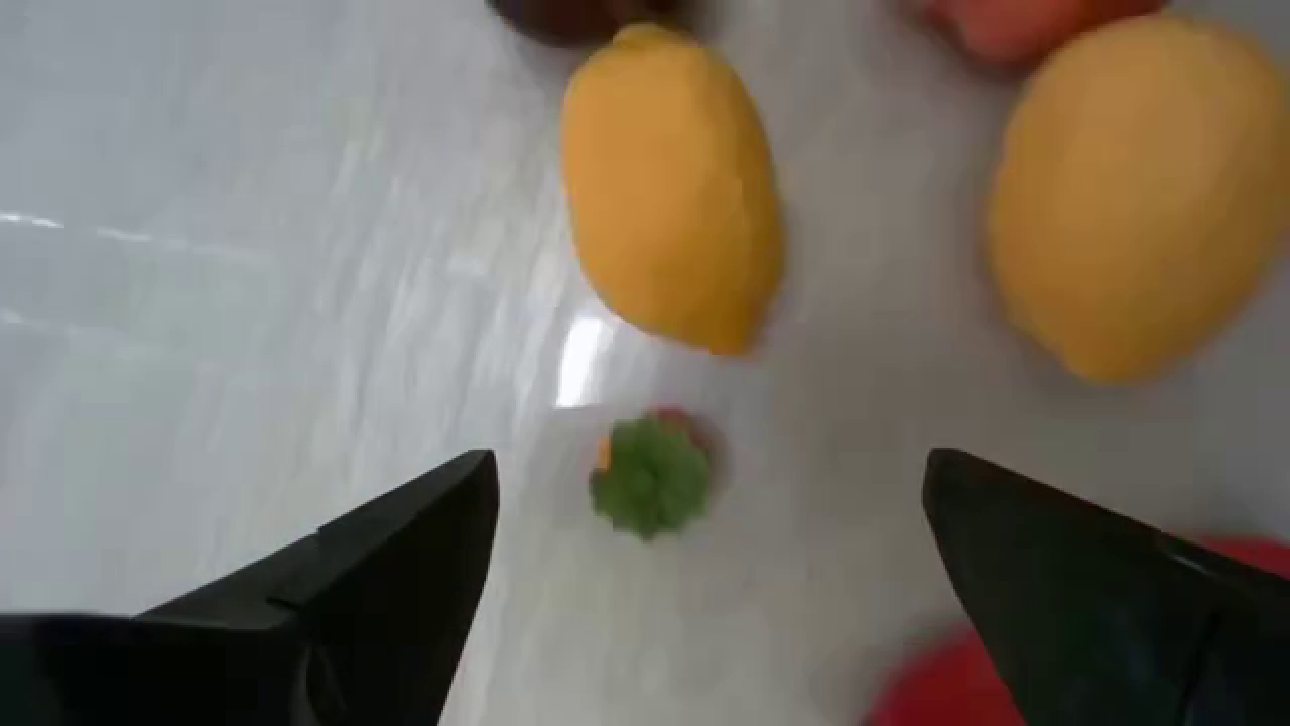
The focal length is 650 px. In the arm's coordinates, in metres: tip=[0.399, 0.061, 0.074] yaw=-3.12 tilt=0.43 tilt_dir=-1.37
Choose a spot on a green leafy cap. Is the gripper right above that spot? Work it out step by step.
Green leafy cap: at (650, 474)
Going straight down, the gripper lands at: (709, 456)
Error right in the image ≈ -0.016 m
Error up in the image ≈ -0.005 m
Image right, in the arm's axes = (cos(yaw), sin(yaw)) = (cos(-3.12), sin(-3.12)) = (-1.000, -0.022)
Image up, in the arm's axes = (-sin(yaw), cos(yaw)) = (0.022, -1.000)
Move = error right × image right + error up × image up = -0.016 × (-1.000, -0.022) + (-0.005) × (0.022, -1.000) = (0.016, 0.005) m
Goal = tip + move = (0.399, 0.061) + (0.016, 0.005) = (0.415, 0.066) m
Length of the move = √(0.016² + 0.005²) = 0.017 m
Lined up (within 0.02 m)? 0.017 < 0.02, so yes
